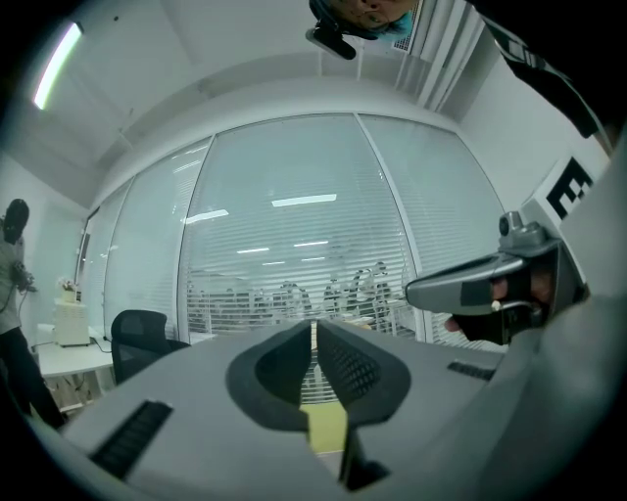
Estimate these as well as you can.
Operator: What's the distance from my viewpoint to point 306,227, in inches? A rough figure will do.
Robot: 24 inches
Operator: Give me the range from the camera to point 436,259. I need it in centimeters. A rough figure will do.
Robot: 55 centimeters
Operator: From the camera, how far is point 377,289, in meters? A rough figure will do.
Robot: 0.53 meters
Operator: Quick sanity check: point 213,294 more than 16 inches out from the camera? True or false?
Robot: True
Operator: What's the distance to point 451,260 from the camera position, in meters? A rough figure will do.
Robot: 0.55 meters
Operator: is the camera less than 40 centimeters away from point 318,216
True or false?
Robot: False
